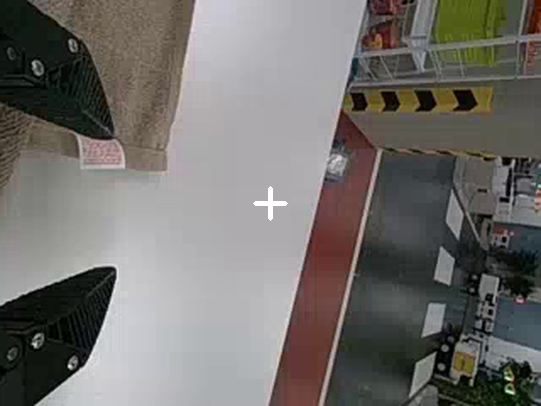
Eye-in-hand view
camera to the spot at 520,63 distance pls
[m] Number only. 1.35
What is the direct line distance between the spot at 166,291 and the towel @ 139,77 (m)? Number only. 0.16
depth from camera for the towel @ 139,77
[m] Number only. 0.23
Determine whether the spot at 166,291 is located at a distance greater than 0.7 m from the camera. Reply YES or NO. NO
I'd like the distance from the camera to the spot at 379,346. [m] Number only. 3.97
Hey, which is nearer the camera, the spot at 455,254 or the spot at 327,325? spot at 327,325
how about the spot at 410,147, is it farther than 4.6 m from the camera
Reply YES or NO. NO
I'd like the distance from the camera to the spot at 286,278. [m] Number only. 0.44
